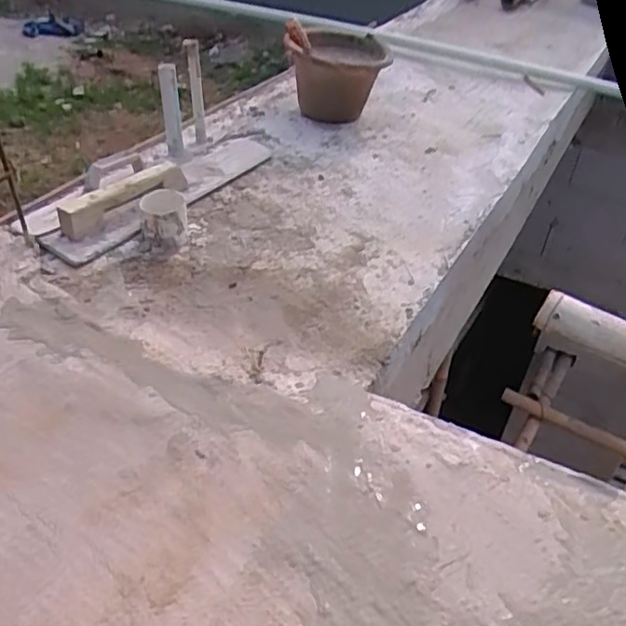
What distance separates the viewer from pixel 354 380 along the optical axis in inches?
33.98

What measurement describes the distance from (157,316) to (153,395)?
0.185 metres

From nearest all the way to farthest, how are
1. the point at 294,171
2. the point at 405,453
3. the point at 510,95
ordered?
the point at 405,453 → the point at 294,171 → the point at 510,95

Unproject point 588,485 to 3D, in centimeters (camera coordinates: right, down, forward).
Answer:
(32.0, 20.1, 73.7)

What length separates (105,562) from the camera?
624 millimetres

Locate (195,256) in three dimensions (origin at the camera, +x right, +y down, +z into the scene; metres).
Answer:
(-0.200, -0.095, 1.074)

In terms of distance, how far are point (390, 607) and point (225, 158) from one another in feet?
3.112

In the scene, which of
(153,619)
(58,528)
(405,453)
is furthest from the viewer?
(405,453)

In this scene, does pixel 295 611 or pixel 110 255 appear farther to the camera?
pixel 110 255

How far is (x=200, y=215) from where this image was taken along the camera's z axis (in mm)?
1169

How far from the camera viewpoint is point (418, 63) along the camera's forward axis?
186.7 centimetres

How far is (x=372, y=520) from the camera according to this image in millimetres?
674

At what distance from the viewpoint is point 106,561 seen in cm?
62.5

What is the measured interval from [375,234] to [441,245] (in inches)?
4.68

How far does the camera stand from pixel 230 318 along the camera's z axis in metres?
0.953

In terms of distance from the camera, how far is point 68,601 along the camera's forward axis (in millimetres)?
590

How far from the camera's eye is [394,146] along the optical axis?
4.756ft

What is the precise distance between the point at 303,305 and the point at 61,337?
35.6 centimetres

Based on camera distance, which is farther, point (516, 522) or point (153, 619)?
point (516, 522)

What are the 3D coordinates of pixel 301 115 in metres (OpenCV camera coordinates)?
(-0.027, -0.458, 1.474)

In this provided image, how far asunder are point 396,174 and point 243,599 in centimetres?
98.0

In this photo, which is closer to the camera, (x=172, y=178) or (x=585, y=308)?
(x=585, y=308)

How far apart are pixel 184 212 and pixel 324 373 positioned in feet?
1.328
